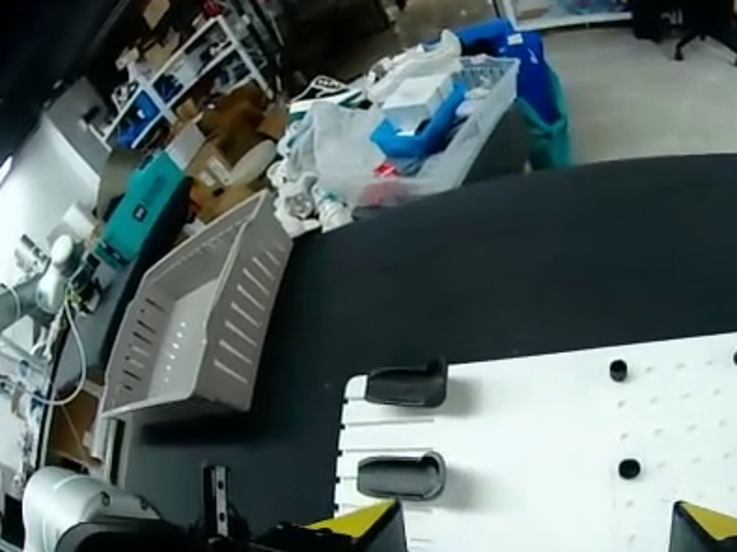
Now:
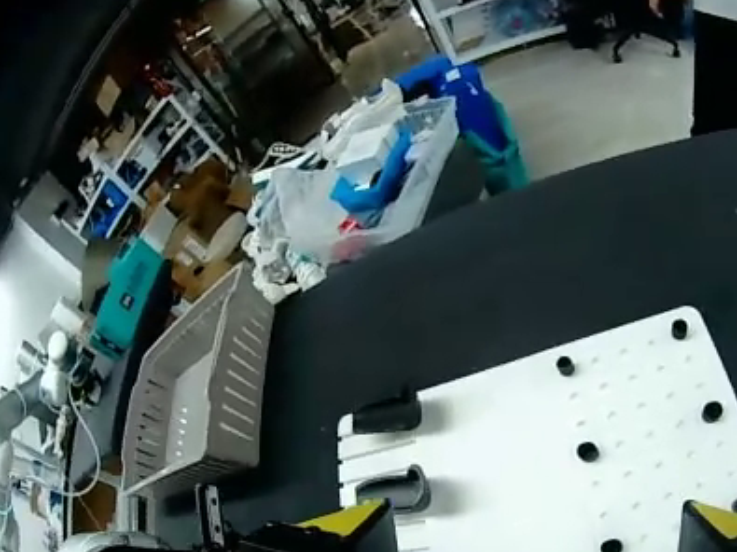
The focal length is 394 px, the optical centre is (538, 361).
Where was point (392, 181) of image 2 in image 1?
[439, 133]
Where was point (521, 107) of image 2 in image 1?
[575, 84]
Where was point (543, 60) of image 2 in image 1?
[604, 43]
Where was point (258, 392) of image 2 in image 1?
[261, 332]
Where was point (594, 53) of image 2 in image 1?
[656, 46]
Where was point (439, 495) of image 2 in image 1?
[454, 485]
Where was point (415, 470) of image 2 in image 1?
[433, 457]
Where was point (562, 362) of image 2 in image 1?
[616, 366]
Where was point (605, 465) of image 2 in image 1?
[643, 485]
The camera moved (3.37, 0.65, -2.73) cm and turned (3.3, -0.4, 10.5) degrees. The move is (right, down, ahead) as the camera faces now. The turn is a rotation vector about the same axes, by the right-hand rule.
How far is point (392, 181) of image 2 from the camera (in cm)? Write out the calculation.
Same point in image 1: (439, 133)
Lens distortion: too large to triangulate
Depth ≈ 61.8 cm
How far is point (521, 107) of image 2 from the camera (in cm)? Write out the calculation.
Same point in image 1: (575, 84)
Lens distortion: too large to triangulate
Depth ≈ 186.0 cm
